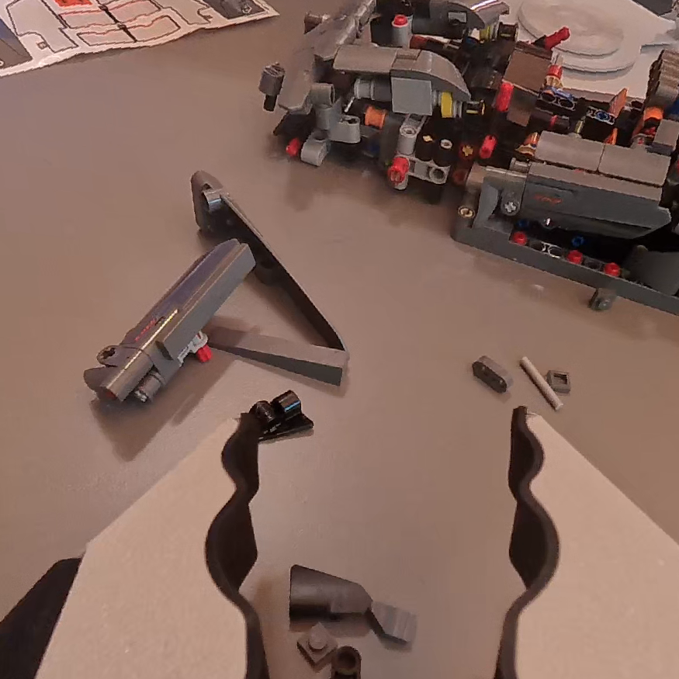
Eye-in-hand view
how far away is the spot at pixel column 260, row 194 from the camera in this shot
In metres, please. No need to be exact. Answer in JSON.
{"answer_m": 0.28}
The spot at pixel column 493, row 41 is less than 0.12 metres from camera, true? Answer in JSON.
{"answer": false}
